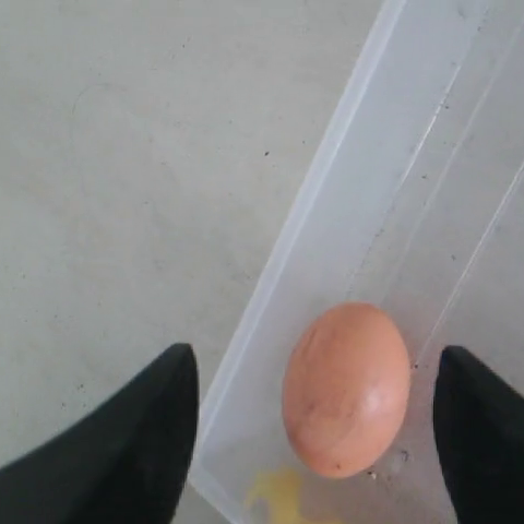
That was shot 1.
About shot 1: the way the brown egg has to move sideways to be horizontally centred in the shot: left.
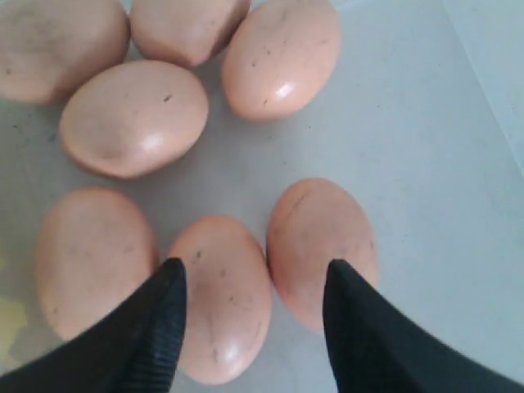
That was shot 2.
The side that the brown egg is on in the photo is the left.
